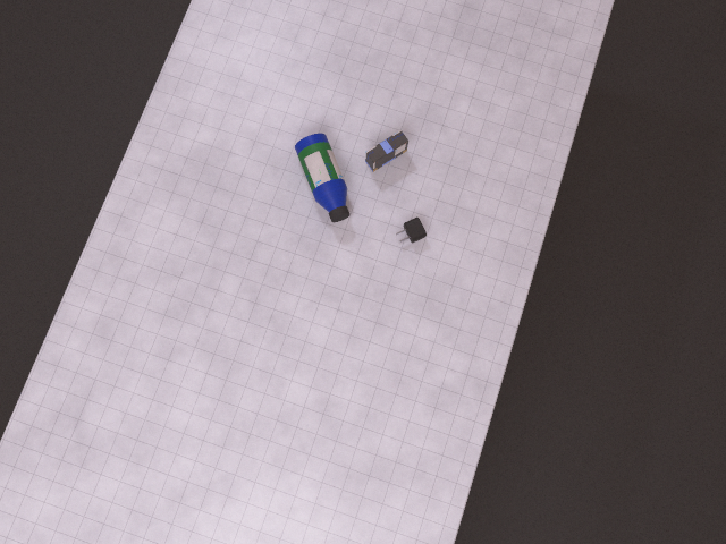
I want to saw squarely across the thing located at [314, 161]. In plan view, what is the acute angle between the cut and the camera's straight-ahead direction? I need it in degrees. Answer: 69
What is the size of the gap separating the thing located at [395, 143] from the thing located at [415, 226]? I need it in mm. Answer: 98
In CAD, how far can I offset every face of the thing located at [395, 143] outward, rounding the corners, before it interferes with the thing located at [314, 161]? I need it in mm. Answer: 45
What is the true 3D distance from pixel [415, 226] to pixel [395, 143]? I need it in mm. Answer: 129
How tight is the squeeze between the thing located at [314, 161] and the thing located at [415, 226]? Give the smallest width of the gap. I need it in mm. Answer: 75
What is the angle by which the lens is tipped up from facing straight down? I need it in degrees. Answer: 12
